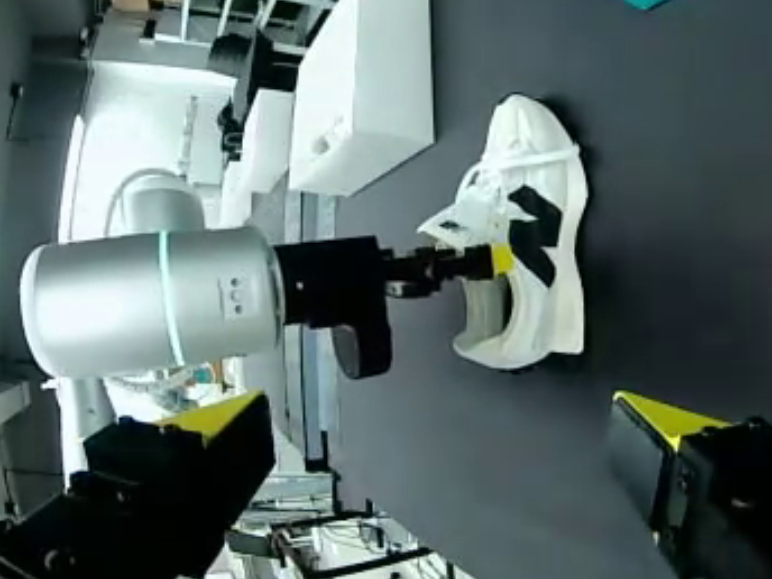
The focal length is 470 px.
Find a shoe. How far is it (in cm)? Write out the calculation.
Location: (521, 198)
Edges: (501, 369), (505, 99)
Size in pixels = √((505 − 501)² + (369 − 99)²) = 270 px
Physical size ≈ 28.0 cm
Distance = focal length × physical size ÷ size in pixels = 470 × 28.0 ÷ 270 = 48.7 cm
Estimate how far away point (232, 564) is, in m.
4.08
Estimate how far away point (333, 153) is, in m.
0.76
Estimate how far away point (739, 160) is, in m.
0.32
